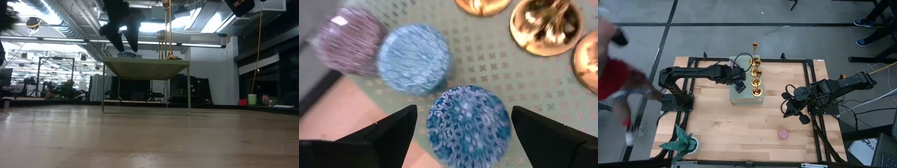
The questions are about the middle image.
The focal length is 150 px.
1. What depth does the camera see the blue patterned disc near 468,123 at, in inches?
About 4.3 inches
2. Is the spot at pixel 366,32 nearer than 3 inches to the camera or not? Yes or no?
No
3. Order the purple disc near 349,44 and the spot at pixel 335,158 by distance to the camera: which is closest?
The spot at pixel 335,158
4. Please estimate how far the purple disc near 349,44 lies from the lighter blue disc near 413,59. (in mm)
About 63 millimetres
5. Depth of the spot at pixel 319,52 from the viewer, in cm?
About 14.0 centimetres
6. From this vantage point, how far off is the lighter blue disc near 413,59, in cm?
About 12.2 centimetres
